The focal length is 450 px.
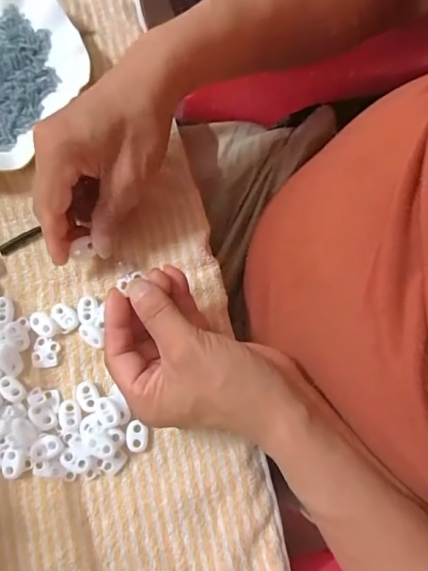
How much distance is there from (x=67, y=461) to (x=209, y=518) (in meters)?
0.106

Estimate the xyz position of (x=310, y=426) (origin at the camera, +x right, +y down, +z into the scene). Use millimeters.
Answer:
(54, 83, 253)

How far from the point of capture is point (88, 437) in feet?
0.961

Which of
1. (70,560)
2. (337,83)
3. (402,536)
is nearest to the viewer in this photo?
(402,536)

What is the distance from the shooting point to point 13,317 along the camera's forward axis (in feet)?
1.076

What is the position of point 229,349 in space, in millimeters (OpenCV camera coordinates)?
(8, 40, 259)

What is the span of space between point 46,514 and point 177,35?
33.1cm

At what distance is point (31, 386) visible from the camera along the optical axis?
12.35 inches

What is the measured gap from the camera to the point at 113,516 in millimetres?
290

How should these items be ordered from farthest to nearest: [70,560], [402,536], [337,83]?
[337,83]
[70,560]
[402,536]

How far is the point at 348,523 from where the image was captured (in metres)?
0.250

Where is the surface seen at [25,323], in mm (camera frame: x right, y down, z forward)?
(-142, 31, 328)

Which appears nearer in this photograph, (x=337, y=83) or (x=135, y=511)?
(x=135, y=511)

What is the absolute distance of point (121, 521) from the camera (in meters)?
0.289

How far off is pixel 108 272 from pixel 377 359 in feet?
0.651

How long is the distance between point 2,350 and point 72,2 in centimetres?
31.1

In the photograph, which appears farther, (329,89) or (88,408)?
(329,89)

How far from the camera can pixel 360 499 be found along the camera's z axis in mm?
255

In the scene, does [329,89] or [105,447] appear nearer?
[105,447]

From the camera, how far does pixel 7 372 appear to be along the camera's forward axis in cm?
31.1

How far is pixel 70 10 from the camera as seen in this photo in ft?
1.390

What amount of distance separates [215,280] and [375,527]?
0.642 ft

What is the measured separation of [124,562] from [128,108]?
295 millimetres
